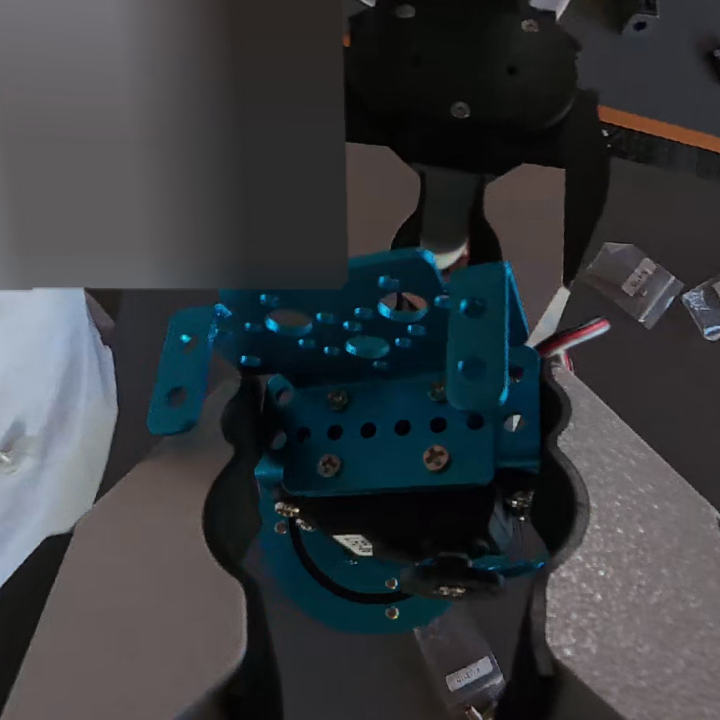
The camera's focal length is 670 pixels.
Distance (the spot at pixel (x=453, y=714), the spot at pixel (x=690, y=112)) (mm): 860
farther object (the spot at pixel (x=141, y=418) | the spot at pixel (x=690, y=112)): spot at pixel (x=690, y=112)
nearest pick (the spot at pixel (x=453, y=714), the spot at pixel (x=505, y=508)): spot at pixel (x=505, y=508)
